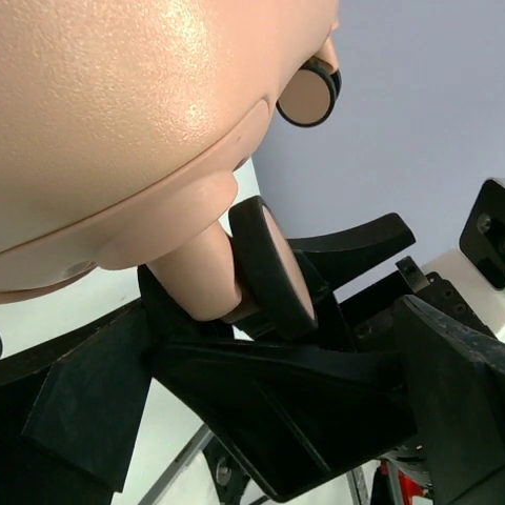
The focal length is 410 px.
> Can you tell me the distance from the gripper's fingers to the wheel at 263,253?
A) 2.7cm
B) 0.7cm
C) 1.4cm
A
